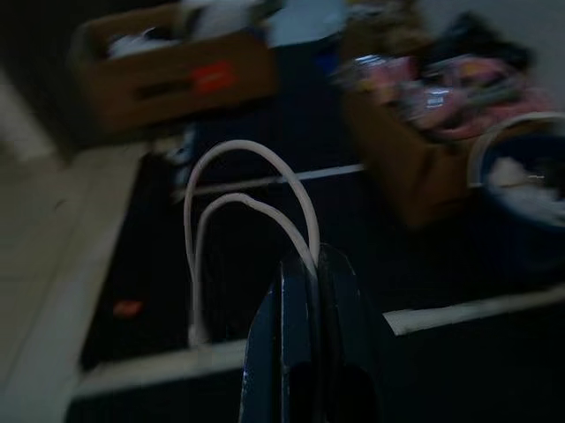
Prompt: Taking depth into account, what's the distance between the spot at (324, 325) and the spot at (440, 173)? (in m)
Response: 0.85 m

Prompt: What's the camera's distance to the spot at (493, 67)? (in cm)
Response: 87 cm

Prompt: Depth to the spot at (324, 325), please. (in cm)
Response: 8 cm

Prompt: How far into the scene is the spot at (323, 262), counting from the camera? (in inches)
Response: 4 in

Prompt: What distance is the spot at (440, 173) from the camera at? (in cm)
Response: 84 cm

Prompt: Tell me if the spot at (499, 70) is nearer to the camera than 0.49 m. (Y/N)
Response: N

